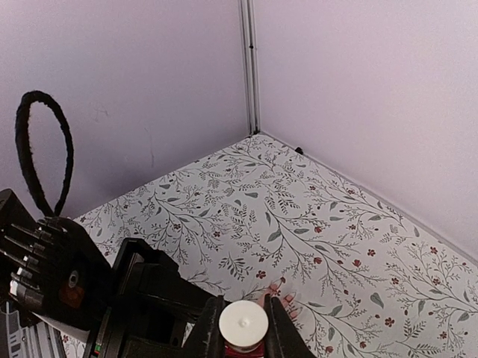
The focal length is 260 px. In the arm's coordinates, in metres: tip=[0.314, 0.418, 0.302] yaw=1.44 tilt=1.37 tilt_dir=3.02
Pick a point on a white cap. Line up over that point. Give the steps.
White cap: at (243, 320)
Spot straight below the gripper: below the image
Offset right in the image: about 0.001 m
Offset up in the image: about -0.015 m (measured parallel to the ground, though from here the point appears above the landing spot)
Image right, in the arm's axes = (cos(yaw), sin(yaw)) = (cos(1.44), sin(1.44)) = (0.130, 0.991)
Image up, in the arm's axes = (-sin(yaw), cos(yaw)) = (-0.991, 0.130)
Move = offset right * image right + offset up * image up = 0.001 * (0.130, 0.991) + (-0.015) * (-0.991, 0.130) = (0.015, -0.001) m
New position = tip + move = (0.314, 0.418) + (0.015, -0.001) = (0.329, 0.417) m
Length of the move = sqrt(0.015^2 + (-0.001)^2) = 0.015 m
Lined up before the move (within 0.02 m)? 0.015 < 0.02, so yes
